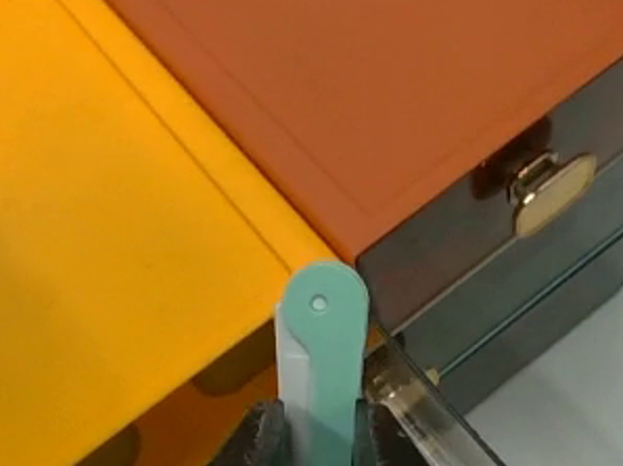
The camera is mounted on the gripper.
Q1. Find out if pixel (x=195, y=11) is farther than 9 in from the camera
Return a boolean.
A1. True

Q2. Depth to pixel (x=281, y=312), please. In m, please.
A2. 0.150

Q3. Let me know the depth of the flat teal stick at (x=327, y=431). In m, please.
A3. 0.148

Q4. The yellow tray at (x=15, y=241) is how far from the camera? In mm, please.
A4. 308

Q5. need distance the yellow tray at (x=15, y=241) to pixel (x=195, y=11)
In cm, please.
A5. 12.0

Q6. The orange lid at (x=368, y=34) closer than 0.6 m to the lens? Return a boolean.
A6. True

